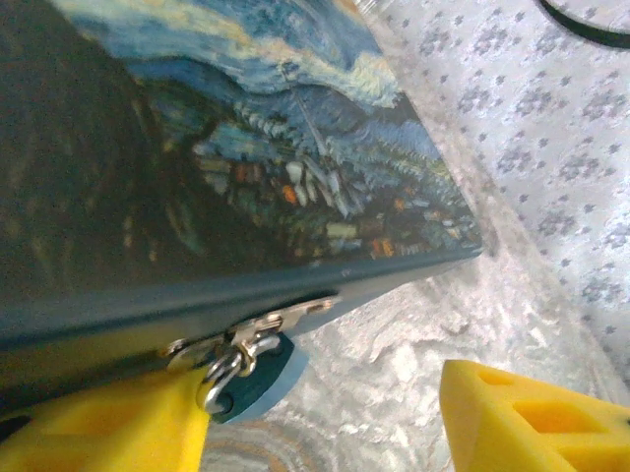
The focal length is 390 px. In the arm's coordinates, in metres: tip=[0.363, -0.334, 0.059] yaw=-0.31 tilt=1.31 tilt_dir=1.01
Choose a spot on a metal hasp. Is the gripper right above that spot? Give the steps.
Metal hasp: pixel (257, 330)
Spot straight below the gripper: (232, 422)
Gap right in the picture ~ -0.024 m, ignoring height (the point only appears right of the landing spot because of the viewpoint)
Gap up in the picture ~ 0.003 m
Picture right, in the arm's axes = (cos(yaw), sin(yaw)) = (cos(-0.31), sin(-0.31)) = (0.952, -0.305)
Picture up, in the arm's axes = (-sin(yaw), cos(yaw)) = (0.305, 0.952)
Move = gap right * picture right + gap up * picture up = -0.024 * (0.952, -0.305) + 0.003 * (0.305, 0.952) = (-0.022, 0.010) m
New position = tip + move = (0.363, -0.334) + (-0.022, 0.010) = (0.341, -0.324) m
Distance to move = sqrt((-0.022)**2 + 0.010**2) = 0.024 m
Lined up (within 0.02 m)? 0.024 >= 0.02, so no
